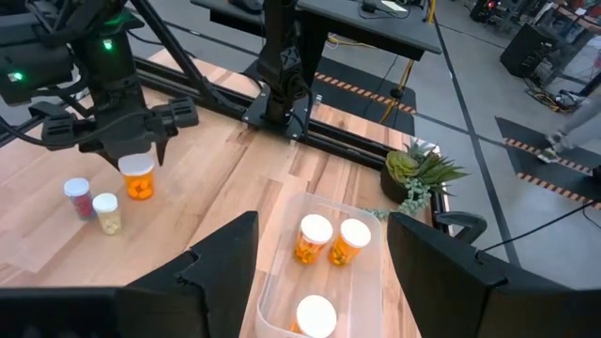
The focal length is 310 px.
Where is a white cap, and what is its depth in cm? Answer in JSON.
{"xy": [315, 313], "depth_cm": 33.9}
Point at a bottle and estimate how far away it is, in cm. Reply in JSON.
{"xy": [315, 230], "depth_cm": 41.7}
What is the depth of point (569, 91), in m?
3.675
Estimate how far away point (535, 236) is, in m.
1.915
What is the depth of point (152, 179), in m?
0.459
